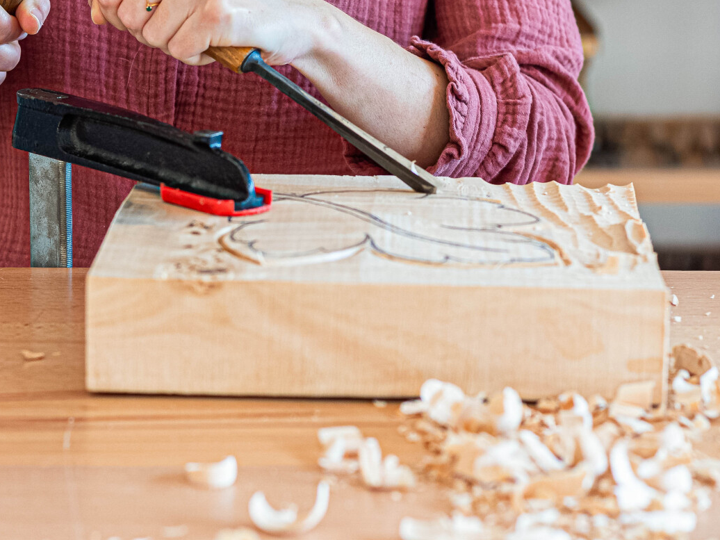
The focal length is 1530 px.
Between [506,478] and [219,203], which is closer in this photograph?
[506,478]

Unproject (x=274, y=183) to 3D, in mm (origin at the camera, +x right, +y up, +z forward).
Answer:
(-54, 54, 966)

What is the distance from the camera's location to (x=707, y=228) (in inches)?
106

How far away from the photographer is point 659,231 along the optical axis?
271 cm

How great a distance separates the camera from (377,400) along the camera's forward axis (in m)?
0.83

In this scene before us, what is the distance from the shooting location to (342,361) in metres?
0.81

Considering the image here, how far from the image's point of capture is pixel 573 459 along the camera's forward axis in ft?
2.42

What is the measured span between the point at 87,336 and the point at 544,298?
0.78 feet

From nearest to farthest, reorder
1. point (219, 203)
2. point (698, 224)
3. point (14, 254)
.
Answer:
point (219, 203), point (14, 254), point (698, 224)

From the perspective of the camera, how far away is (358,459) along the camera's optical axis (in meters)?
0.74

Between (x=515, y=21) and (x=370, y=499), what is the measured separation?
2.04ft

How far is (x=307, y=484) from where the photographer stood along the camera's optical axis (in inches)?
28.5

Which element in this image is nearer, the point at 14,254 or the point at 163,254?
the point at 163,254

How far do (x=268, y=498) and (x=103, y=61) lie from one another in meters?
0.61

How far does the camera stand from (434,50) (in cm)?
116

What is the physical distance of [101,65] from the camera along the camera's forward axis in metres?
1.23

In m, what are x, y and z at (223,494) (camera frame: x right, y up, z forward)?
(-0.06, -0.10, 0.71)

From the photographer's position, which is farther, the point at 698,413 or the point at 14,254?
the point at 14,254

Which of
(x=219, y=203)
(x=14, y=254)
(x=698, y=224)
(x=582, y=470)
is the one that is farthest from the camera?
(x=698, y=224)

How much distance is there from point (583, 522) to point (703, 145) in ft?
5.86

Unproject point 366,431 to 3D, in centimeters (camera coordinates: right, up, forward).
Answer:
(0, -8, 79)

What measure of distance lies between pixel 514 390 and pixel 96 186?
55cm

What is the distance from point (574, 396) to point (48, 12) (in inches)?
20.4
